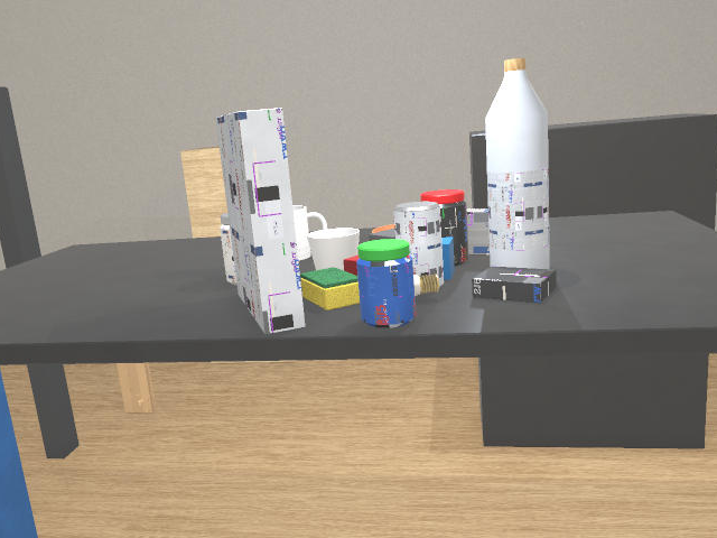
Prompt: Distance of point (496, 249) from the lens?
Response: roughly 95.4 centimetres

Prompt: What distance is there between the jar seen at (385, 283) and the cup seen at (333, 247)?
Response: roughly 23.5 centimetres

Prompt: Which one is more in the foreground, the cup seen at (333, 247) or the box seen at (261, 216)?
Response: the box

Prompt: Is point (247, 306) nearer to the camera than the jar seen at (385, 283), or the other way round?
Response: the jar seen at (385, 283)

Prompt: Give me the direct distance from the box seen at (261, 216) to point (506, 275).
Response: roughly 34.1 centimetres

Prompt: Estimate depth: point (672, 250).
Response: roughly 102.6 centimetres

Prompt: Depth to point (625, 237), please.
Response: roughly 115.2 centimetres

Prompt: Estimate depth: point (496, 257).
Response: roughly 95.8 centimetres

